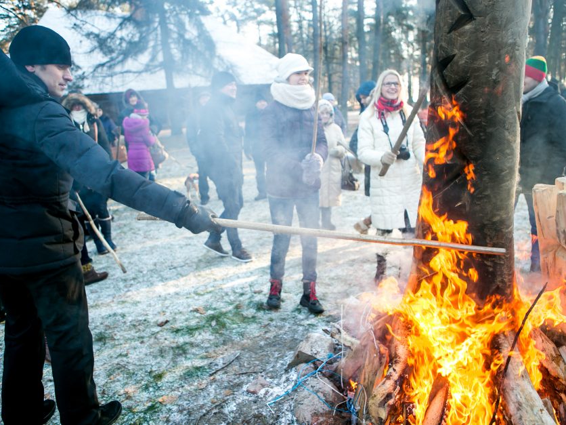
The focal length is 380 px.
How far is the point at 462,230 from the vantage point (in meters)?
2.10

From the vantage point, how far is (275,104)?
390 cm

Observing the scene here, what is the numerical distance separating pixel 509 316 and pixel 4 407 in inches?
129

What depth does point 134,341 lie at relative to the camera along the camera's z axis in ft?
12.3

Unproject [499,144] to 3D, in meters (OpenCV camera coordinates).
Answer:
(1.13, -0.35, 1.94)

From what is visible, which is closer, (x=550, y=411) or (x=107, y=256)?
(x=550, y=411)

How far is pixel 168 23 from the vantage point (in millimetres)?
20612

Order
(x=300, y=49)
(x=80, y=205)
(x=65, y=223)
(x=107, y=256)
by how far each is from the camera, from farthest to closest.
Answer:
(x=300, y=49), (x=107, y=256), (x=80, y=205), (x=65, y=223)

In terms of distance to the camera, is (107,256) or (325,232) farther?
(107,256)

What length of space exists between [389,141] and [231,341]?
2.68 metres

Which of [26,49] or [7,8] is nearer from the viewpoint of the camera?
[26,49]

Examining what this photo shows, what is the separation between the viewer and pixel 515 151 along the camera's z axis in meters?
1.99

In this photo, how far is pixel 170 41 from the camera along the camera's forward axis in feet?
69.7

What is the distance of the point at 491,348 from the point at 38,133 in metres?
2.77

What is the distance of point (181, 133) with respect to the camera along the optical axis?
2462cm

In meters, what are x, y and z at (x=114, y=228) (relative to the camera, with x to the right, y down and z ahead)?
(-3.41, 0.33, 7.72)

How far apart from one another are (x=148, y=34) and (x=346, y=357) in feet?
72.8

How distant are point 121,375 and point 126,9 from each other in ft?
89.6

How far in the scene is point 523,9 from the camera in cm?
179

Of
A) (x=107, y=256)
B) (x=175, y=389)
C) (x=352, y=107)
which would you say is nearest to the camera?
(x=175, y=389)

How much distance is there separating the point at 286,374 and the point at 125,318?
2.12m

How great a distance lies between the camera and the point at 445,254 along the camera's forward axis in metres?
2.20

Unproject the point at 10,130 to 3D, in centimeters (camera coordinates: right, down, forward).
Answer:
(-149, -45, 210)
